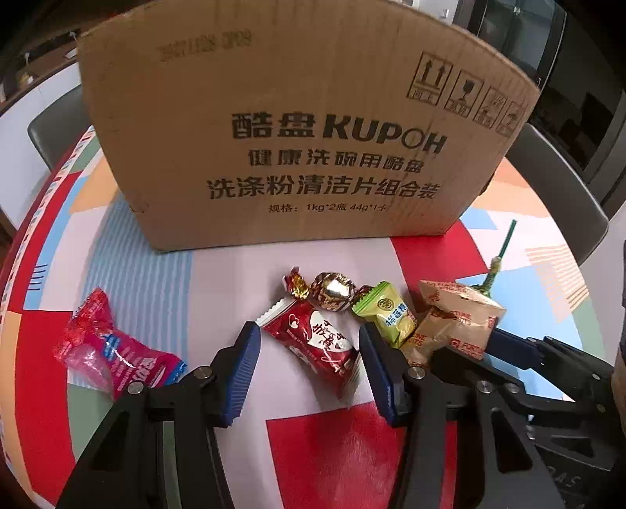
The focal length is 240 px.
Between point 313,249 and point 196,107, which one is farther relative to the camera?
point 313,249

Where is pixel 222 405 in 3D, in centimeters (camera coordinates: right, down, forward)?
(-2.8, 4.5, 6.5)

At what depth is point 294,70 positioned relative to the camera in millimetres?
65

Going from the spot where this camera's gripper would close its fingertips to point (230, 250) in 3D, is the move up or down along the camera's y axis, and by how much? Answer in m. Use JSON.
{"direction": "up", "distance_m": 0.045}

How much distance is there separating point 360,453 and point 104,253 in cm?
22.7

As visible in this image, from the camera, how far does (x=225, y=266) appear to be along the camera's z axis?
0.149 meters

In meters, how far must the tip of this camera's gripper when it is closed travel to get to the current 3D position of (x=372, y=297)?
0.040

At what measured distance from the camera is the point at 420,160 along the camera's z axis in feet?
0.358

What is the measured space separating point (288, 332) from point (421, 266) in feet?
0.368

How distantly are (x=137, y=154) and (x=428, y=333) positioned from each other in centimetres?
17.4

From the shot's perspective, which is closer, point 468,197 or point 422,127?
point 422,127

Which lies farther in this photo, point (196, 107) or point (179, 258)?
point (179, 258)

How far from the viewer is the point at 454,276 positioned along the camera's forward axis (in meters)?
0.167

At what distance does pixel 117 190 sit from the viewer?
0.582ft

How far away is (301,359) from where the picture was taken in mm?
125

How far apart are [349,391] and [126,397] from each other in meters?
0.108

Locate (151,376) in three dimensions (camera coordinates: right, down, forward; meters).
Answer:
(-0.083, 0.057, 0.096)

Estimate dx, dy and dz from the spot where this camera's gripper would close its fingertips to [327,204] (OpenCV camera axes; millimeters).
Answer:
(10, -70, 3)

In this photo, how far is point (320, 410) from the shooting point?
0.111m

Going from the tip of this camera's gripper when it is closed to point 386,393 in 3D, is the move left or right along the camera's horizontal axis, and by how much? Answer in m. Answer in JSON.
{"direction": "right", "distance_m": 0.026}

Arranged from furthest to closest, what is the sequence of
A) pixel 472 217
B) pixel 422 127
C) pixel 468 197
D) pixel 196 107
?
pixel 472 217
pixel 468 197
pixel 422 127
pixel 196 107

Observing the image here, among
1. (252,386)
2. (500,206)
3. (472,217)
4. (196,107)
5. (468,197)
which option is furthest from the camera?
(500,206)

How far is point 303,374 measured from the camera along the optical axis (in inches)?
4.76

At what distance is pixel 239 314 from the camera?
0.134m

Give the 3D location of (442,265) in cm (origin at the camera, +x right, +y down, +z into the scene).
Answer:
(10.5, -0.1, 17.1)

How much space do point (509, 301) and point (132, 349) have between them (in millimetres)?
285
